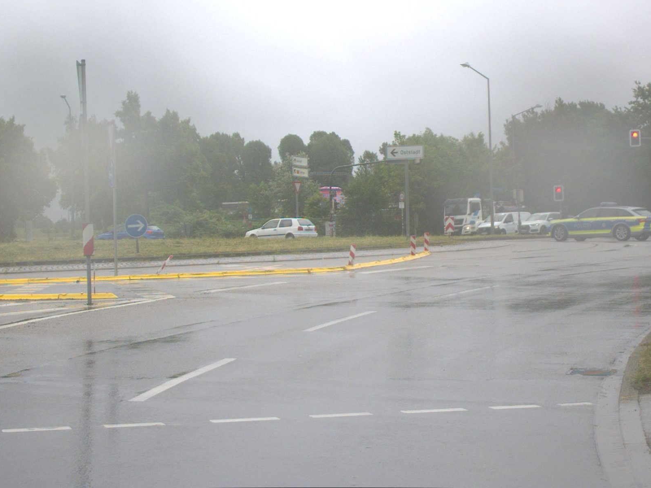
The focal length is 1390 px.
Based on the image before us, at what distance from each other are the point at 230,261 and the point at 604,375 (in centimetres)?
2138

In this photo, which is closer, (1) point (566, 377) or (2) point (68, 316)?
(1) point (566, 377)

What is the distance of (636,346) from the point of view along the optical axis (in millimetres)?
14834

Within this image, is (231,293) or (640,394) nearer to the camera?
(640,394)

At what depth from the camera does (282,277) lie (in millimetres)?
28168

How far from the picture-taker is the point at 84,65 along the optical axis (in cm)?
2122

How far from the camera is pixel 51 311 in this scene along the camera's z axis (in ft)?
69.4

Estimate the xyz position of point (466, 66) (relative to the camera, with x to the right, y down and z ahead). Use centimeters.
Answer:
(460, -574, 4550)

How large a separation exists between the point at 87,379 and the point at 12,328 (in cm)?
396

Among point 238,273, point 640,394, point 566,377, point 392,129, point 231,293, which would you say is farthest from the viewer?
point 392,129

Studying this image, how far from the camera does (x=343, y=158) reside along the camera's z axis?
45.9 m

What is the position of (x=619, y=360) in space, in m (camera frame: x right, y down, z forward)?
(2.93, 1.15, 13.92)

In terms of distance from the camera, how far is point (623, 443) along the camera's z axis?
362 inches

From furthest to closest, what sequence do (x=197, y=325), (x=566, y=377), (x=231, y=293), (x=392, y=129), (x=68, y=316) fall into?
(x=392, y=129) > (x=231, y=293) > (x=197, y=325) > (x=68, y=316) > (x=566, y=377)

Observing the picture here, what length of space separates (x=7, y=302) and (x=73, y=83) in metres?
3.51

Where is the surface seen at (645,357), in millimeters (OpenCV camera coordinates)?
(3032, 1068, 13224)

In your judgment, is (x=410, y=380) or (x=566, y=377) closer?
(x=566, y=377)

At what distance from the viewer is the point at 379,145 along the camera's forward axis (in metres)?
46.0

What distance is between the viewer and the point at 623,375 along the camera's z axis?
1268 centimetres

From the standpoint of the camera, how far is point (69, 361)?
21.2 meters

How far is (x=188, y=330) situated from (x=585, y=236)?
129 ft

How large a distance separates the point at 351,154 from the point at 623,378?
1315 inches

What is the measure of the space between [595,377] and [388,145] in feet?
110
